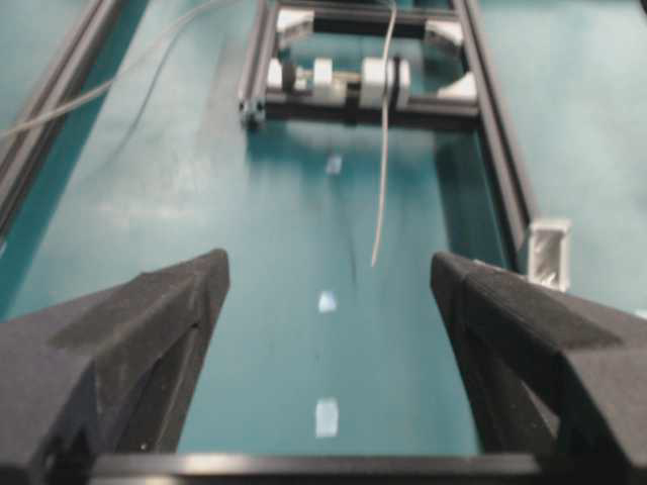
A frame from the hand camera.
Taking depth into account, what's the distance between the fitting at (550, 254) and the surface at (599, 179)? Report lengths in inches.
5.8
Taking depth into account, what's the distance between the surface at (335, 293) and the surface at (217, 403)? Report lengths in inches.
3.6
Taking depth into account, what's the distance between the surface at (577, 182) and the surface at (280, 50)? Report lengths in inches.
10.3
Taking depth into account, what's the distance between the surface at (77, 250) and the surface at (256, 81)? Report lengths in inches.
6.8
